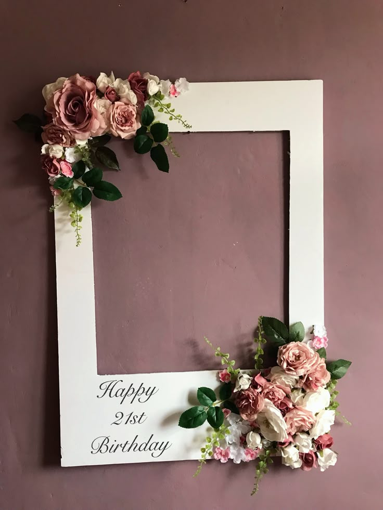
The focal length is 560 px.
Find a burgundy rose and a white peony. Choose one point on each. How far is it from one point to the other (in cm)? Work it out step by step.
Burgundy rose: at (139, 87), depth ~ 113.5 cm
White peony: at (272, 422), depth ~ 115.2 cm
Offset across the image ~ 74.0 cm
Depth offset = 115.2 - 113.5 = 1.7 cm
Total distance = sqrt(offset across the image**2 + depth offset**2) = sqrt(74.0**2 + 1.7**2) = 74.0 cm
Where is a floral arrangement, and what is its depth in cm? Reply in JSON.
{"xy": [273, 404], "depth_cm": 115.8}
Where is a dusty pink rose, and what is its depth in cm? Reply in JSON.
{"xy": [77, 108], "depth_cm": 111.4}
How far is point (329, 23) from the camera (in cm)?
117.9
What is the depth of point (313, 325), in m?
1.210
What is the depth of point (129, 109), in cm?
112.7
